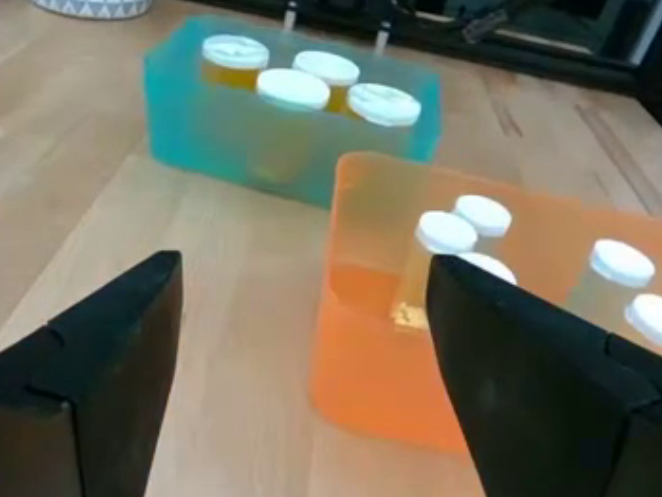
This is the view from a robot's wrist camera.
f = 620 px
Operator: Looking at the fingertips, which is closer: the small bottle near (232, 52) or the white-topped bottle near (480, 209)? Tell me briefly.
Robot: the white-topped bottle
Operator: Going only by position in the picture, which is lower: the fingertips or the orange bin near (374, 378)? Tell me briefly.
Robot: In the picture, the orange bin near (374, 378) appears lower than the fingertips.
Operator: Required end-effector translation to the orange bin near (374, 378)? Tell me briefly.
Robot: Roughly 3.6 centimeters right, 9.5 centimeters down and 9.6 centimeters forward.
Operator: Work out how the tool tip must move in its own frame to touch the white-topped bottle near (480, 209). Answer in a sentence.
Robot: In the end effector's own frame, reaching the white-topped bottle near (480, 209) takes a move of 9.8 centimeters right, 5.8 centimeters down and 17.4 centimeters forward.
